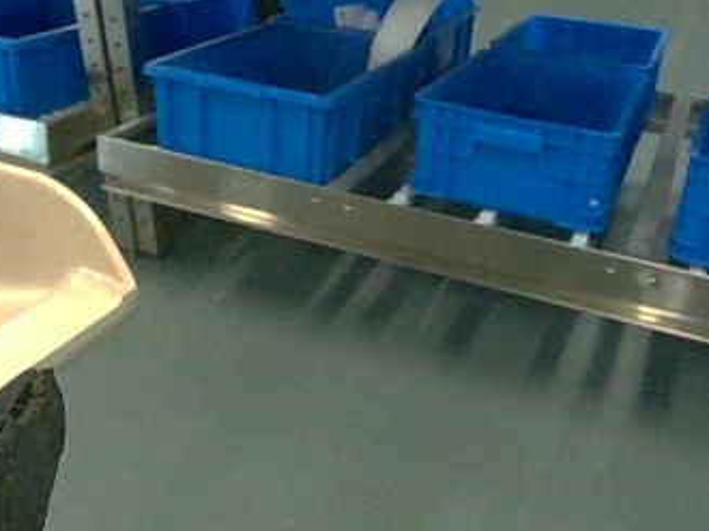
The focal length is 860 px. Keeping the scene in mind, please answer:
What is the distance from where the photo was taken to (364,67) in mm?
1537

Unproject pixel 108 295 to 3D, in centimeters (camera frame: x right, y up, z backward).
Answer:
(-6.6, -0.8, -22.9)

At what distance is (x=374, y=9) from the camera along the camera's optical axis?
69.99 inches

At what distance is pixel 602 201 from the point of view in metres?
1.104

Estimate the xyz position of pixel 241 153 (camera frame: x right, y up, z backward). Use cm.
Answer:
(-17.1, 17.0, -128.9)

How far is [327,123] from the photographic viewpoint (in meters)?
1.195

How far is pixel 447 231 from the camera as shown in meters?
1.129

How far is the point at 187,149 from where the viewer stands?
1341mm

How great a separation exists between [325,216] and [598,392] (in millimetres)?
612

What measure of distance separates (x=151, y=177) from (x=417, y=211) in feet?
1.603

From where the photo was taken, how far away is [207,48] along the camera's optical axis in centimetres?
140.3

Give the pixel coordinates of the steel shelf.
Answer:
[527, 265]

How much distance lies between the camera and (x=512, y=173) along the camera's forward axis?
1127 mm

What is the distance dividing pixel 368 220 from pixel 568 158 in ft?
0.920
